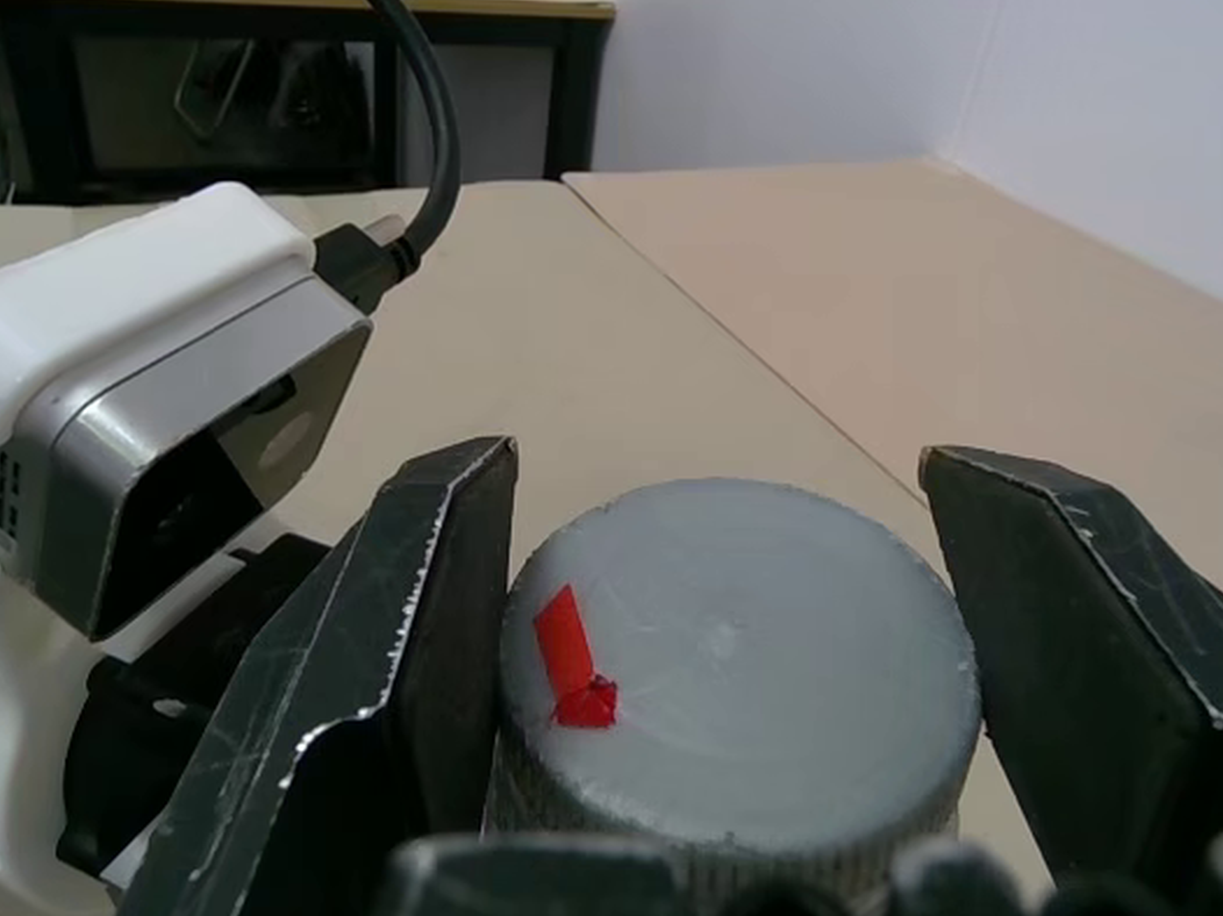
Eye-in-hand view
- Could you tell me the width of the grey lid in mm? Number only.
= 43
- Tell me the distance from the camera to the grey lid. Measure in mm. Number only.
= 82
